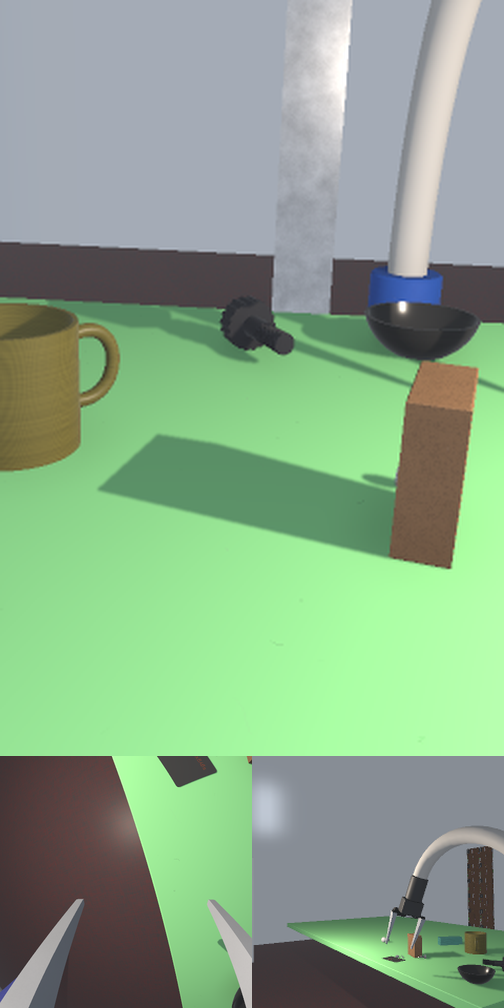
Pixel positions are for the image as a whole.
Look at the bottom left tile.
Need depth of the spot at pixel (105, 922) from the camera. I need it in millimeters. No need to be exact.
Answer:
1048 mm
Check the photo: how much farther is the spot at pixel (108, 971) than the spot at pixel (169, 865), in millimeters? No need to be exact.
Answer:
993 mm
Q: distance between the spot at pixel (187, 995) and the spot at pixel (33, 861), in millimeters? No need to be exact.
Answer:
1264 mm
